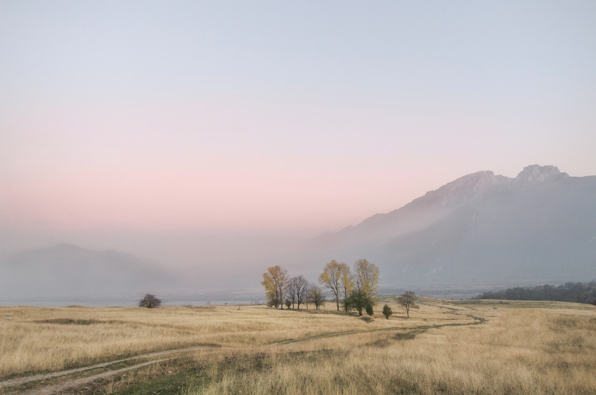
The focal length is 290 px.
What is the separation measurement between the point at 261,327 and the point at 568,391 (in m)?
33.5

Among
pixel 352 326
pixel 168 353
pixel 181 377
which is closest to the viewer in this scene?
pixel 181 377

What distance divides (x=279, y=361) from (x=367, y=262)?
215 feet

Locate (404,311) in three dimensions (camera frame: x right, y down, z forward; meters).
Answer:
(28.97, 31.06, 78.31)

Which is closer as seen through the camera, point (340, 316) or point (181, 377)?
point (181, 377)

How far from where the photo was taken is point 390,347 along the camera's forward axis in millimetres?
24641

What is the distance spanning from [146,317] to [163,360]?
99.0ft

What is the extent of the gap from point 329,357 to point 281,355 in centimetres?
340

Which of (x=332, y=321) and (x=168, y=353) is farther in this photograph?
(x=332, y=321)

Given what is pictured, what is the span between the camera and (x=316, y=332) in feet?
119

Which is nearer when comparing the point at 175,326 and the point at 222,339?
the point at 222,339

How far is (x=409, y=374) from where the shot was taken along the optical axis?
13219 millimetres

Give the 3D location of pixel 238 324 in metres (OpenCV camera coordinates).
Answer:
(-8.25, 17.53, 39.72)

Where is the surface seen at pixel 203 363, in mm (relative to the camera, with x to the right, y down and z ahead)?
(-5287, 9296, 16094)

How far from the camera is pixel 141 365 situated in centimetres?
1625

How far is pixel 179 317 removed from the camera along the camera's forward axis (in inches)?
1747

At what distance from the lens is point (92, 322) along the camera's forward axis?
113 ft

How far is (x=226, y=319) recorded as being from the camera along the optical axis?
4500 cm

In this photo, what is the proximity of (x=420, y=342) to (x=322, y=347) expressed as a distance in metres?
12.7

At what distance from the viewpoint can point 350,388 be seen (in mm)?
11031

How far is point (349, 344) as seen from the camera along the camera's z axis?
25.6 metres

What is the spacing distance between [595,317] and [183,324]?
52.0 m

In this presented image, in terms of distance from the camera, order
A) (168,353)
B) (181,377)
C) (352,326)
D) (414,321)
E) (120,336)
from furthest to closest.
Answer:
(414,321) → (352,326) → (120,336) → (168,353) → (181,377)
